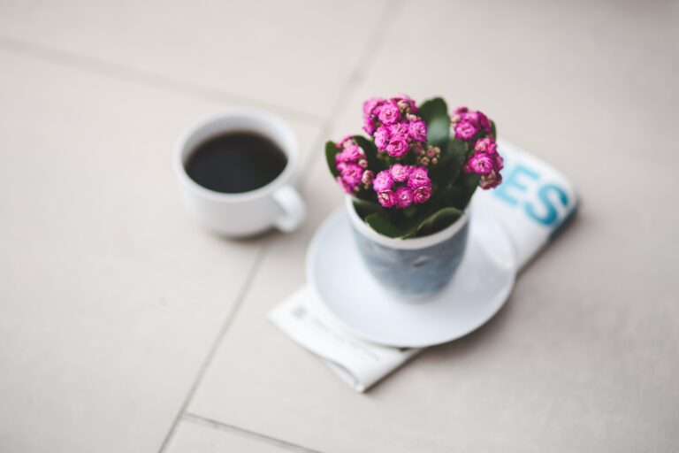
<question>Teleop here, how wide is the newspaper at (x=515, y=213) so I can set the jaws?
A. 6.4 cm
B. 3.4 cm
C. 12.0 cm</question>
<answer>C.</answer>
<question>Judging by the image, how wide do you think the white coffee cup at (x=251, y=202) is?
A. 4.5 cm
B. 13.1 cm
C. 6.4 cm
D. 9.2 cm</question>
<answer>D.</answer>
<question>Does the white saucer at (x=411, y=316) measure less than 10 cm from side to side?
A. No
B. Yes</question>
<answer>A.</answer>
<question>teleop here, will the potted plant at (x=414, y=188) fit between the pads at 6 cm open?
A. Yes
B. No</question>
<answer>B.</answer>
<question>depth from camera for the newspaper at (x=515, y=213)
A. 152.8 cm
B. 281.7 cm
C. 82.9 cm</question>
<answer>C.</answer>
